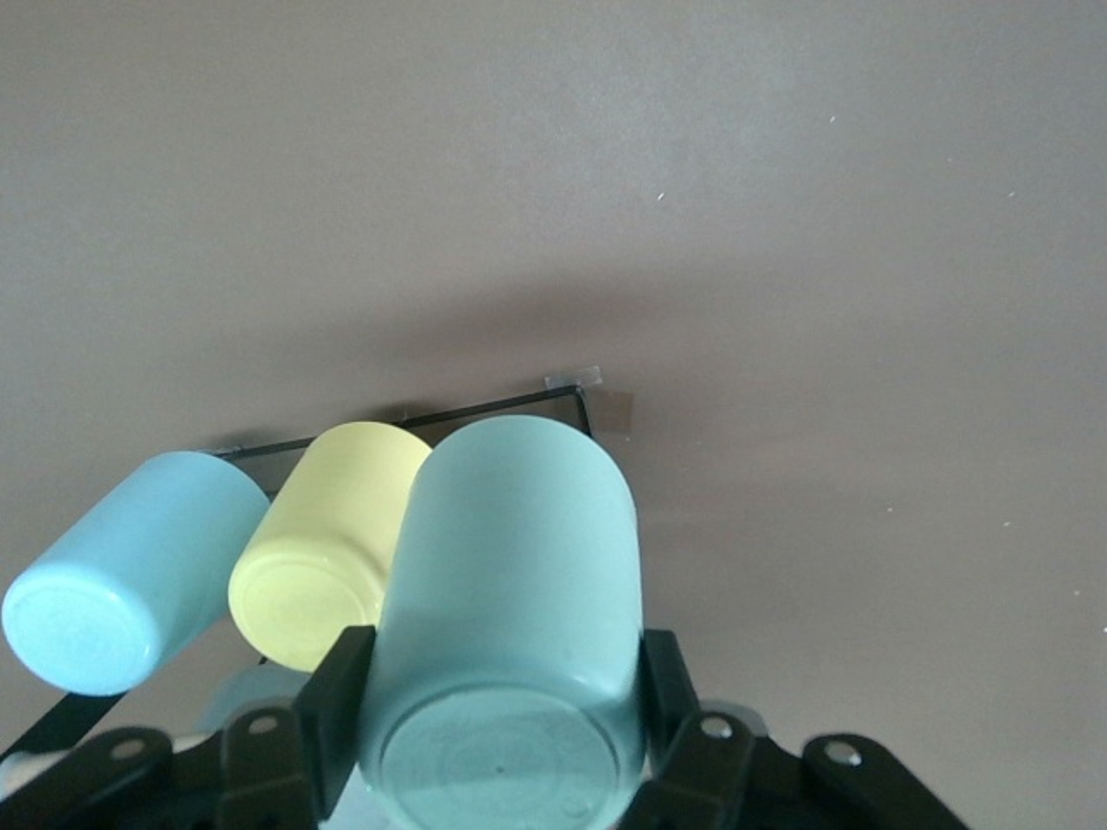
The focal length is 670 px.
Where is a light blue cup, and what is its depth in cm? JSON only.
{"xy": [502, 718], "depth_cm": 12.1}
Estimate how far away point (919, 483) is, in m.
0.38
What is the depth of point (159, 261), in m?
0.35
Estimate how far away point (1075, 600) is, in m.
0.40
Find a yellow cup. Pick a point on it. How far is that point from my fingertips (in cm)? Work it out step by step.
Where the fingertips would meet: pixel (513, 661), depth ≈ 16.4 cm
Yellow cup: pixel (308, 578), depth ≈ 22.7 cm
Ahead = object depth - fingertip depth = 22.7 - 16.4 = 6.3 cm
Right of the fingertips ≈ -7.4 cm
Down from the fingertips ≈ -0.5 cm
Total distance = √(ahead² + right² + down²) = √(6.3² + (-7.4)² + (-0.5)²) = 9.7 cm
